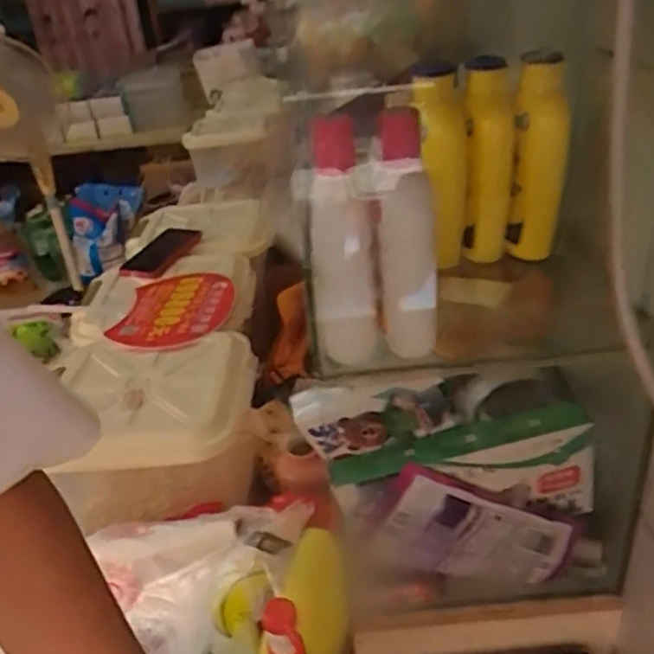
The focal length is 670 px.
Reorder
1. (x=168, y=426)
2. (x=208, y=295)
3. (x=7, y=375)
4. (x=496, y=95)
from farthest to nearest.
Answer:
(x=208, y=295), (x=168, y=426), (x=496, y=95), (x=7, y=375)

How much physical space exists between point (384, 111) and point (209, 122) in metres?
1.511

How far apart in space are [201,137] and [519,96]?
1542mm

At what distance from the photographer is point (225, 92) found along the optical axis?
2.311 metres

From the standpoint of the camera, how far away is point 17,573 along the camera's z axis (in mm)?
366

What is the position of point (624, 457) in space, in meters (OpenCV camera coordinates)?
(0.251, 0.110, 0.563)

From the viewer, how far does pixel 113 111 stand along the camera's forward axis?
2622 mm

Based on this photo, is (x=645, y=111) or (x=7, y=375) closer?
(x=7, y=375)

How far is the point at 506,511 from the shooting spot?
0.497m

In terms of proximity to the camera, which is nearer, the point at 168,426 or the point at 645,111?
the point at 645,111

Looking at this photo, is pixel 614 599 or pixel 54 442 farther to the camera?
pixel 614 599

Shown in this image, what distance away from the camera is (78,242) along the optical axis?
9.060 feet

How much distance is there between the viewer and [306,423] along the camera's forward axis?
1.579ft

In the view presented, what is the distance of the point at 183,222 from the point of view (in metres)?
1.227

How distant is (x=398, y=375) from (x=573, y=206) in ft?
1.256

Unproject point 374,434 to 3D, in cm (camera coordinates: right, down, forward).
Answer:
(3.5, 7.9, 48.8)

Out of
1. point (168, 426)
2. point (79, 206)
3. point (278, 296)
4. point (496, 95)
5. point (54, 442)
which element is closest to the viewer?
point (54, 442)

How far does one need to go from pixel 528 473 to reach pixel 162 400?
46.8cm

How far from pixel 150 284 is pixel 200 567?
486 mm

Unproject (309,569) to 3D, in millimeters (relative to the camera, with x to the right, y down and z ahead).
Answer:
(-18, 243, 666)

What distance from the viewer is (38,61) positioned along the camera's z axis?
2563mm

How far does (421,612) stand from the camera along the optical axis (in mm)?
547

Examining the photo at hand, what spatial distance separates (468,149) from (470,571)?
32.8 cm
